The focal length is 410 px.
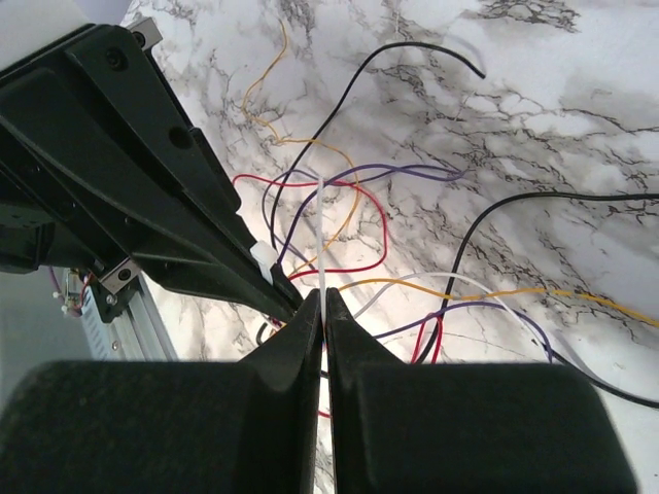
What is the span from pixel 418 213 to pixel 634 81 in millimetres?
131

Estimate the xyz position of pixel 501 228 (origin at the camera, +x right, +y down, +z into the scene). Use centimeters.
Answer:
(9.8, -1.2, 23.1)

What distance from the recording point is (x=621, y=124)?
20.6 cm

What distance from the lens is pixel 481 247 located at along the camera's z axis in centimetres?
23.6

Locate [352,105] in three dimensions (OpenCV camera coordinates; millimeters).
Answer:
(16, -110, 307)

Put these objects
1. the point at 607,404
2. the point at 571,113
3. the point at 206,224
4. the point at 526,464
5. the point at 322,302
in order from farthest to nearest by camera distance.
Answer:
1. the point at 571,113
2. the point at 607,404
3. the point at 206,224
4. the point at 322,302
5. the point at 526,464

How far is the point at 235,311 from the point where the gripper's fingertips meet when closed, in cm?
21.0

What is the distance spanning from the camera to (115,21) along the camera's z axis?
0.585 metres

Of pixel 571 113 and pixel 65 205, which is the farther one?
pixel 571 113

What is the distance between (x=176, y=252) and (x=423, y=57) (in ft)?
0.713

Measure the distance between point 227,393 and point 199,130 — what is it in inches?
6.66

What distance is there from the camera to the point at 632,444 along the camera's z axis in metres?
0.183

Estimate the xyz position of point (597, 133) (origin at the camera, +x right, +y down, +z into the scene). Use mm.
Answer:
(141, -61, 212)

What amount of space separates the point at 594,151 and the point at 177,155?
8.12 inches

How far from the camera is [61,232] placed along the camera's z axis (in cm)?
44.6

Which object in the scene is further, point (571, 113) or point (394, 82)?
point (394, 82)

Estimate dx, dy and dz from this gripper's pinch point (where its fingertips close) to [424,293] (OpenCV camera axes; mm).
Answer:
(63, 10, 102)

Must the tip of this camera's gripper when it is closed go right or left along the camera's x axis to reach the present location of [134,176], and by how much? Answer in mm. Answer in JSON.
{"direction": "left", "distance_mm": 65}

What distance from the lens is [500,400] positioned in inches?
1.23

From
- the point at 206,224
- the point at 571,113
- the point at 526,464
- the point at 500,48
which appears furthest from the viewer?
the point at 500,48

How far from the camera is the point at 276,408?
44mm

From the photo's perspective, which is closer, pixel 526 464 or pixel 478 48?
pixel 526 464

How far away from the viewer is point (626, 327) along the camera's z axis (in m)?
0.192

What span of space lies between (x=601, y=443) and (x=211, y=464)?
0.093 feet

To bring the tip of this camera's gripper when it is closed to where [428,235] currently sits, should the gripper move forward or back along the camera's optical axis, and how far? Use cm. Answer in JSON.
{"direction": "forward", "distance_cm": 10.7}

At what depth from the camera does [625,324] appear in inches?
7.56

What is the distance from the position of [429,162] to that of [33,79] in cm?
21.0
